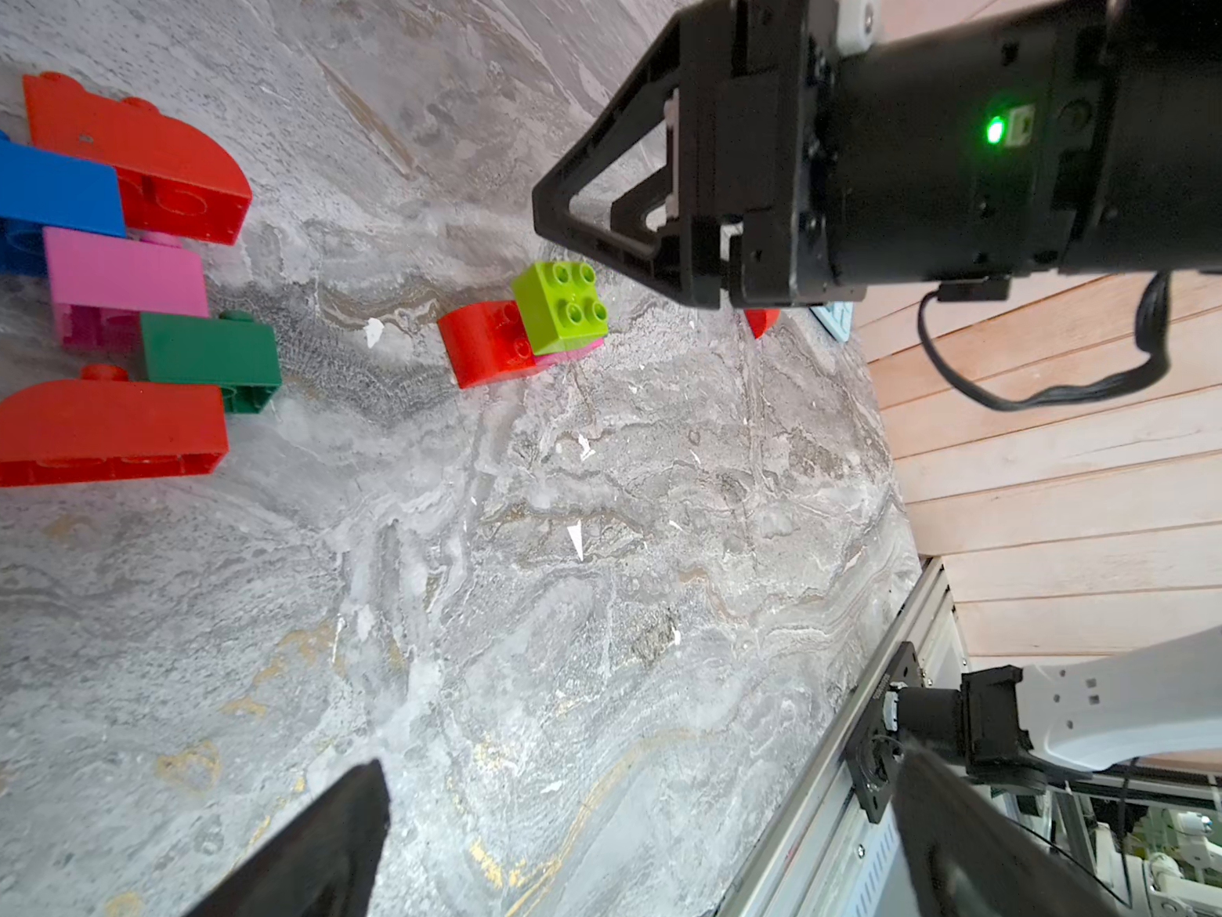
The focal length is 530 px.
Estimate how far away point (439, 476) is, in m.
0.231
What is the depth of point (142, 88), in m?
0.181
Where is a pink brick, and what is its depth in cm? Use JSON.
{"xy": [115, 279], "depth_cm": 14.5}
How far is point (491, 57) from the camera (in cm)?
29.7
